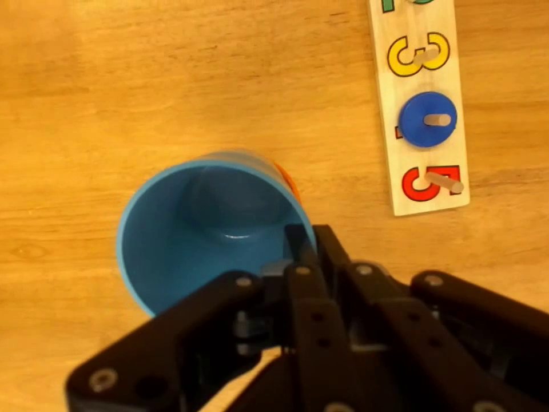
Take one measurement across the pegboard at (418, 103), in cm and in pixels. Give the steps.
Actual span ≈ 5.6 cm
Endpoints: (380, 108), (461, 99)
Span in pixels = √((461 - 380)² + (108 - 99)²) = 81 px
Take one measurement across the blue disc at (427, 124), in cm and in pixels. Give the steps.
Actual span ≈ 3.9 cm
Endpoints: (427, 91), (427, 147)
Span in pixels = 147 - 91 = 56 px
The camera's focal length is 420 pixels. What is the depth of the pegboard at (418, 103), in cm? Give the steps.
Distance from the camera = focal length · actual span / span in pixels = 420 · 5.6 / 81 = 29.0 cm
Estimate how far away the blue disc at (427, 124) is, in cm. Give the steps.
Distance from the camera = focal length · actual span / span in pixels = 420 · 3.9 / 56 = 29.2 cm
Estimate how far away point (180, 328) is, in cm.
9.9
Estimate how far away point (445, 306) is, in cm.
11.4
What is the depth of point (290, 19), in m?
0.309
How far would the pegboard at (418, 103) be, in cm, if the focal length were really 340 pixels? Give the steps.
Distance from the camera = focal length · actual span / span in pixels = 340 · 5.6 / 81 = 23.5 cm
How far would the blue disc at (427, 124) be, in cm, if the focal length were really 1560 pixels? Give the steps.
Distance from the camera = focal length · actual span / span in pixels = 1560 · 3.9 / 56 = 108.6 cm
